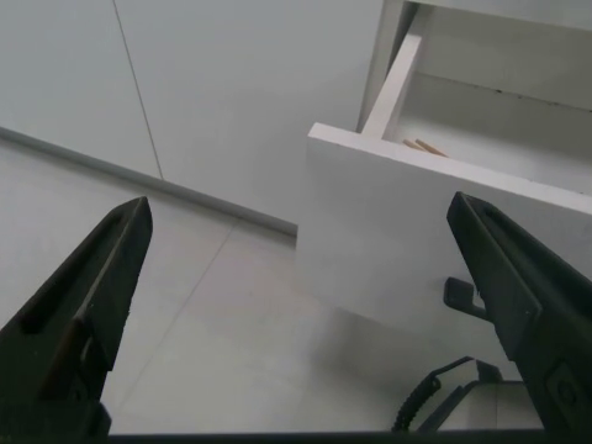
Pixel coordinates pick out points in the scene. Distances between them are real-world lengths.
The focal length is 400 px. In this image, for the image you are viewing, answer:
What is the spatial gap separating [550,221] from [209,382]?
554 millimetres

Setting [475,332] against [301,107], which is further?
[301,107]

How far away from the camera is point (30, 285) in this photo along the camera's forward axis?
0.739 metres

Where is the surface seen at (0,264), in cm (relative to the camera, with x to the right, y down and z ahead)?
(-57.6, 8.3, 76.0)

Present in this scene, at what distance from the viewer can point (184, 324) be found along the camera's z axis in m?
0.711

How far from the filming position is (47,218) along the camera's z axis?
0.835 meters

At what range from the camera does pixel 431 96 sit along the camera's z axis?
60.2 cm

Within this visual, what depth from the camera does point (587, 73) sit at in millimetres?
555

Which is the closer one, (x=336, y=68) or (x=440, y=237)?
(x=440, y=237)

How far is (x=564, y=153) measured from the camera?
539 millimetres

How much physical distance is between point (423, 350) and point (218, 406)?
0.347 meters

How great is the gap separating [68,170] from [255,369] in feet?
2.089

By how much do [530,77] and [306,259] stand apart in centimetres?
44.3

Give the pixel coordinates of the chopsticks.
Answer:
(421, 146)

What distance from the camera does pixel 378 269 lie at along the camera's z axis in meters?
0.346

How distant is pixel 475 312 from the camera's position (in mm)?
312

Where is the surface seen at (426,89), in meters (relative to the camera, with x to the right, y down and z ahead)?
(0.187, -0.193, 0.611)
